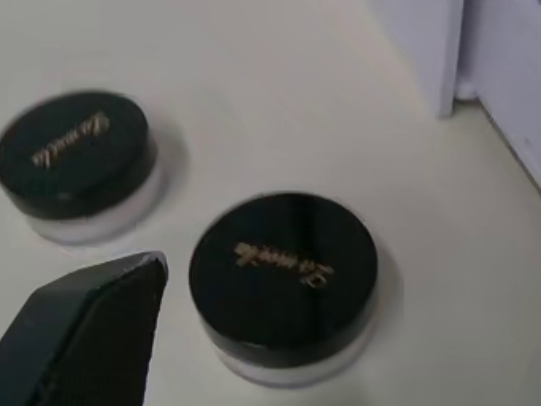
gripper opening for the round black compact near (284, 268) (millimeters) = 51
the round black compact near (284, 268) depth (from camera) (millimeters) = 176
